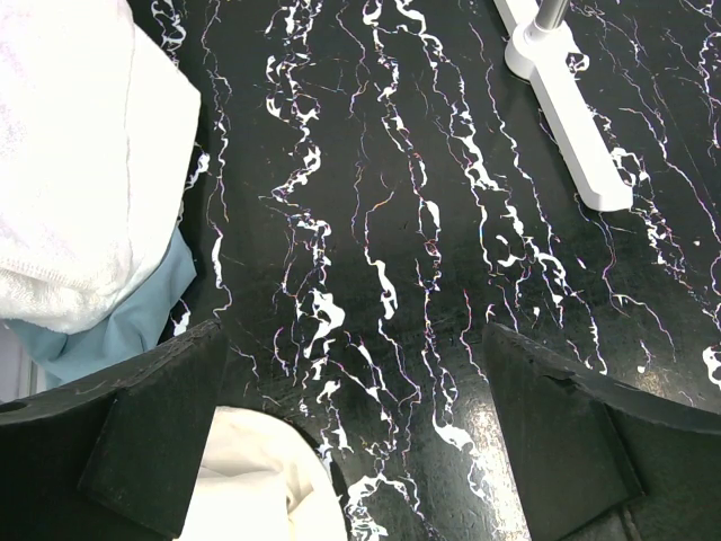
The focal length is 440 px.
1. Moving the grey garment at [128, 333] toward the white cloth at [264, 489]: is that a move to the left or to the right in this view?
Right.
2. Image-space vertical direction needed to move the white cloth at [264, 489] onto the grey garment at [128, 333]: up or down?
Up.
